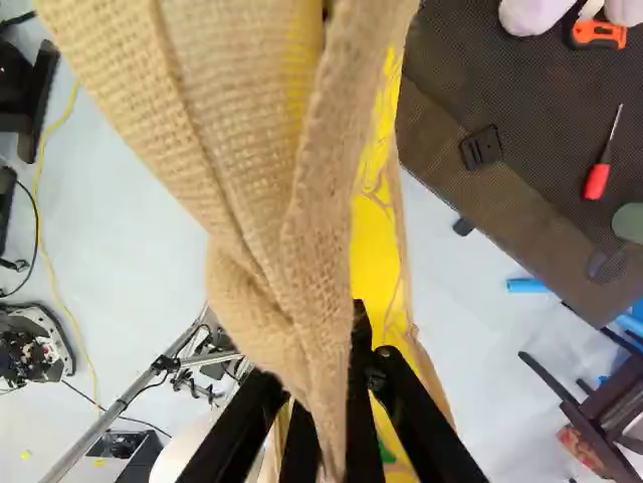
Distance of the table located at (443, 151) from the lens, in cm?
approx. 44.7 centimetres

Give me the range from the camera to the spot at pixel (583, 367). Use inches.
approx. 50.6 inches

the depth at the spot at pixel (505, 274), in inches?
approx. 45.0 inches

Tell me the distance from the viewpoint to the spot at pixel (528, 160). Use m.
approx. 0.437 metres

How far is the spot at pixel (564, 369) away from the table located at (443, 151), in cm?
approx. 161.8 centimetres

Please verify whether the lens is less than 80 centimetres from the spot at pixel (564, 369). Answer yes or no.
no

